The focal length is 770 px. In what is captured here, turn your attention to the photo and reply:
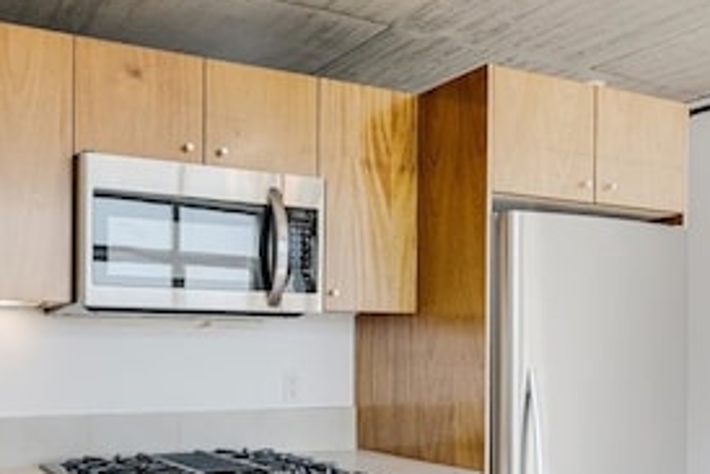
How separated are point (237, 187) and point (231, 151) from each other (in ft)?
0.45

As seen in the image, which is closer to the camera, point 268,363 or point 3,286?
point 3,286

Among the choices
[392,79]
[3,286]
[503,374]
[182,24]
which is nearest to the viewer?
[3,286]

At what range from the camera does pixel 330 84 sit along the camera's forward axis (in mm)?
2731

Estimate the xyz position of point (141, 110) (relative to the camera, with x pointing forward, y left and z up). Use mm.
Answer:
(2296, 641, 377)

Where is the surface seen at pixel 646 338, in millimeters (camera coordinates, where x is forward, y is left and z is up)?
(2813, -931, -355)

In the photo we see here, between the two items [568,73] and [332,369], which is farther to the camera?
[568,73]

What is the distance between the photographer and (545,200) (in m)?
2.78

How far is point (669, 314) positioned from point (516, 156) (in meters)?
0.78

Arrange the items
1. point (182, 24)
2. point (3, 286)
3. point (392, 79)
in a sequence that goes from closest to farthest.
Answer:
point (3, 286) → point (182, 24) → point (392, 79)

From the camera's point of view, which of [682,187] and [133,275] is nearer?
[133,275]

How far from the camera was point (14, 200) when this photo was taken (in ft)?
6.68

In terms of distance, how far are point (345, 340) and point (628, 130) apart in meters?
1.21

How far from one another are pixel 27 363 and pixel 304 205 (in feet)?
3.38

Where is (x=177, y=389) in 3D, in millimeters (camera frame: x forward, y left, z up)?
(2635, 626, -537)

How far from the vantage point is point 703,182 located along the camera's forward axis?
4.79m

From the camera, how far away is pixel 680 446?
9.49 ft

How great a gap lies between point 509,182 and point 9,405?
175 cm

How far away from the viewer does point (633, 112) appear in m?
3.03

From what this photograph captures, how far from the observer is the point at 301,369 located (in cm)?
296

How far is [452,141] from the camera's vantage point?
109 inches

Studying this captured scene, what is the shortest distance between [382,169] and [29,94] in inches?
47.7

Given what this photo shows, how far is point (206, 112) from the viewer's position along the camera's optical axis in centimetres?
243
